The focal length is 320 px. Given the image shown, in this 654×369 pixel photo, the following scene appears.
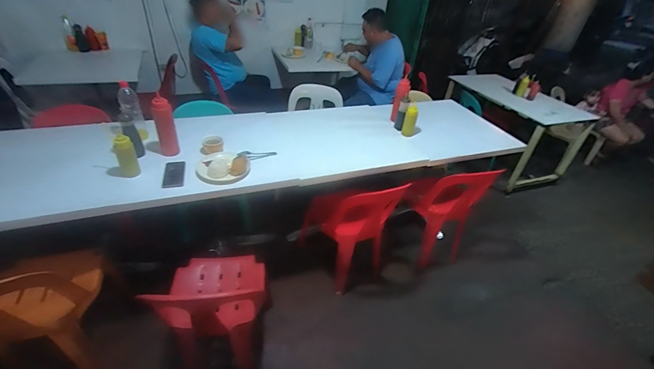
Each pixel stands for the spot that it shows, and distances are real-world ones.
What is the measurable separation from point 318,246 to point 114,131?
1190 mm

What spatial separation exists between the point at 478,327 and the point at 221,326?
1239 mm

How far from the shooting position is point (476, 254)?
2.104m

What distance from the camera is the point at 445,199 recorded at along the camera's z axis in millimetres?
1758

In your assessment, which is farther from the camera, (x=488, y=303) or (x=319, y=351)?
(x=488, y=303)

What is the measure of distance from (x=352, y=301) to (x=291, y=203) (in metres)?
0.657

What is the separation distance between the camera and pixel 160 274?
1.836 metres

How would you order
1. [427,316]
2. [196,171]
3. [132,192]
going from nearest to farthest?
[132,192]
[196,171]
[427,316]

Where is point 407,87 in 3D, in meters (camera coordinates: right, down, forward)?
(0.466, -0.561, 1.847)

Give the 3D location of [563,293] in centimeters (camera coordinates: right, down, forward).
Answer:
(146.6, 67.8, 197.7)

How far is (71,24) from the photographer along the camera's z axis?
82.07 inches

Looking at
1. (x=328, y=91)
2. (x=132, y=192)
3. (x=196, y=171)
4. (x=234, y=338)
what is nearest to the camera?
(x=132, y=192)

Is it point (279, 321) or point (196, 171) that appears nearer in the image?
point (196, 171)

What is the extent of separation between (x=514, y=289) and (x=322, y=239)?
115.7cm

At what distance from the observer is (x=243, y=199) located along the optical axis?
185.6 cm

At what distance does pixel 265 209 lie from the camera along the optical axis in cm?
191.7

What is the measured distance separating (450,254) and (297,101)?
1.510 m

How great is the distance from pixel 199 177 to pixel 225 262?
392 mm

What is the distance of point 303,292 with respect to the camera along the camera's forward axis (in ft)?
5.840

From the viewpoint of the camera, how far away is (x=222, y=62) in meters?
2.461

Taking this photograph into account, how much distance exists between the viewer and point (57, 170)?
1246 millimetres

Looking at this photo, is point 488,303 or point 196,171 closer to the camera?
point 196,171

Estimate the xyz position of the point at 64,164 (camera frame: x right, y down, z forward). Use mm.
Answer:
(-1039, -81, 1261)
